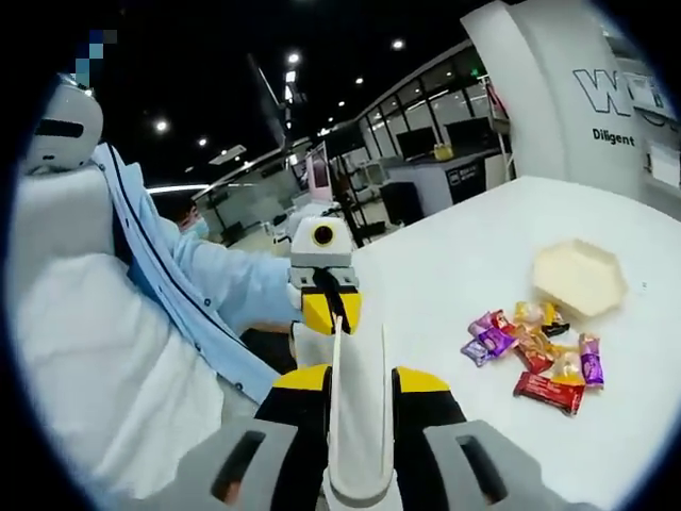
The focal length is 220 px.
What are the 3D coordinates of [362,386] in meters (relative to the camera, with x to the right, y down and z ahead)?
(0.012, 0.173, 0.289)

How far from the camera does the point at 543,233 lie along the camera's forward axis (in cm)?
40.8

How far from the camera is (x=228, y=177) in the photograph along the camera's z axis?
4468 millimetres

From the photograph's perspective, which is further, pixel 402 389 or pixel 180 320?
pixel 180 320

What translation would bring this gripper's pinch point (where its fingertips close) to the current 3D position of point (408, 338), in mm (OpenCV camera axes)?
(75, 60, 212)

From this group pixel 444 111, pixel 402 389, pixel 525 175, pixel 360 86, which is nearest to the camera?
pixel 402 389

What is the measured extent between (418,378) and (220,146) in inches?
204.11

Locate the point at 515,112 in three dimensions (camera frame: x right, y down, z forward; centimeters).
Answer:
(170.8, -162.5, 147.9)

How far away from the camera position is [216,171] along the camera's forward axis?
14.198 feet

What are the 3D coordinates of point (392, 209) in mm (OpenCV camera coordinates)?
(489, -726, 2785)

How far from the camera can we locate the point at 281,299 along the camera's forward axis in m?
0.328

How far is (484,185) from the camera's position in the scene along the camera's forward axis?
6.678ft

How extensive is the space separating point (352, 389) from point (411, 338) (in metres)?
0.122

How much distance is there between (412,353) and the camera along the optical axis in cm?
30.9

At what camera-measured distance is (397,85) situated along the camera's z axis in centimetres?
354.4

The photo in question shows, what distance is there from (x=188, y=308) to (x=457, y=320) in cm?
39.7

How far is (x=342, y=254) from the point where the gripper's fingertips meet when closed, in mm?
168

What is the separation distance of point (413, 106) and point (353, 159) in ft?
6.114

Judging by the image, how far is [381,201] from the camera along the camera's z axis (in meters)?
4.161

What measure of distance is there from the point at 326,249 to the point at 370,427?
9.14 inches

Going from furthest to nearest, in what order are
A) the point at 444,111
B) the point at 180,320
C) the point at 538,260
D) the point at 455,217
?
the point at 444,111 > the point at 455,217 > the point at 538,260 > the point at 180,320

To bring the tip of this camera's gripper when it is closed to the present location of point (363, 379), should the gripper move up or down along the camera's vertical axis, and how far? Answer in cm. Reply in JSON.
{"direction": "down", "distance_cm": 11.1}

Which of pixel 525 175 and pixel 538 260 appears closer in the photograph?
pixel 538 260

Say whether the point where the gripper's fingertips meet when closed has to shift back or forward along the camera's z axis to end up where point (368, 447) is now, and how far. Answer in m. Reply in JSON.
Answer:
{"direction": "forward", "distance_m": 0.075}

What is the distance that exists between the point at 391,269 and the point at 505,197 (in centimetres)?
56.2

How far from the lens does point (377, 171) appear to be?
184.69 inches
